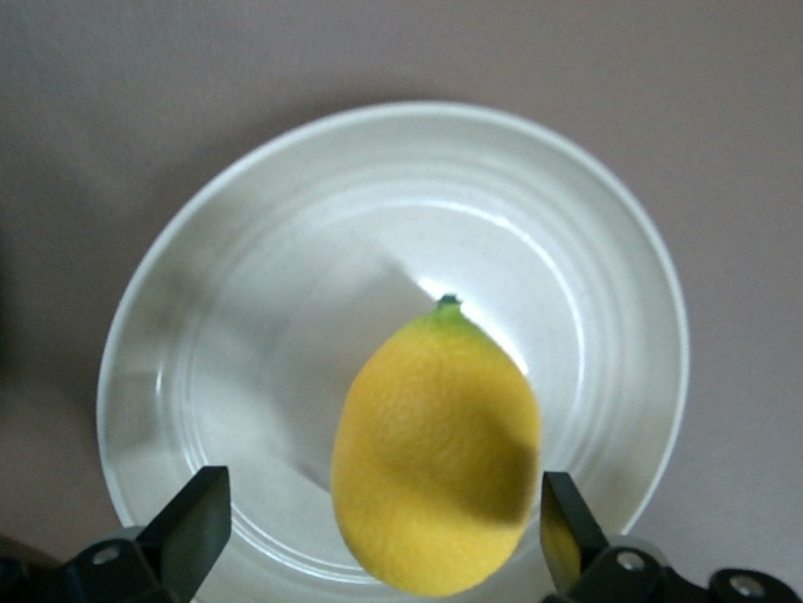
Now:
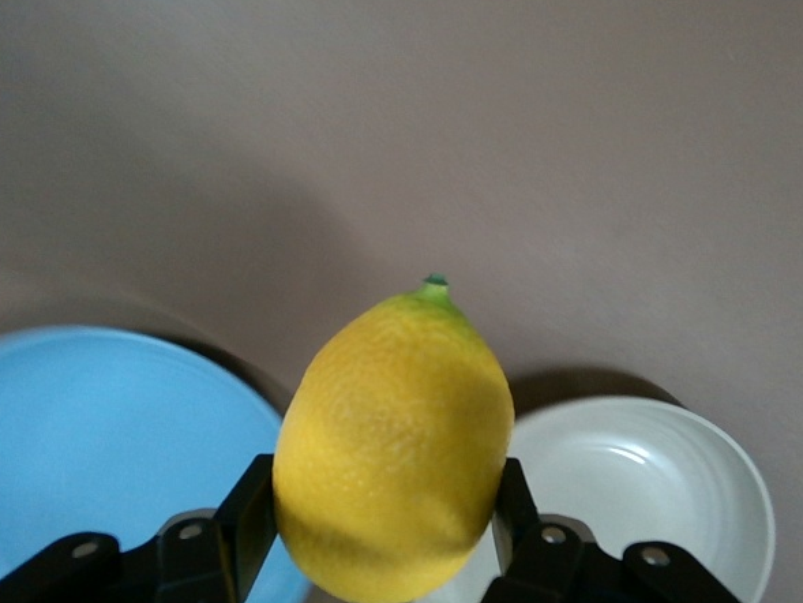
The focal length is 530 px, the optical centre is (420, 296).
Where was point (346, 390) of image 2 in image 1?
moved
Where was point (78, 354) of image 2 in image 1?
out of view
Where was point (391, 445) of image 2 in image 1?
moved
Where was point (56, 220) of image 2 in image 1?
out of view
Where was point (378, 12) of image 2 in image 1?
out of view
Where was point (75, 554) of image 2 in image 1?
on the gripper
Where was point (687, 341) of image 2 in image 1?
[586, 84]
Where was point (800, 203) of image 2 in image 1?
out of view
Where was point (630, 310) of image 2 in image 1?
[505, 12]
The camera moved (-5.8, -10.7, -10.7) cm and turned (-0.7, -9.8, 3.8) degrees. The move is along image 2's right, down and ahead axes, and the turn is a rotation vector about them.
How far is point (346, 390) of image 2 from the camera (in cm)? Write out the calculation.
Same point in image 1: it moved, so can't triangulate
Depth: about 12.3 cm
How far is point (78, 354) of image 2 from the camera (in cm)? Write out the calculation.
Same point in image 1: out of view, so can't triangulate
Depth: about 24.6 cm
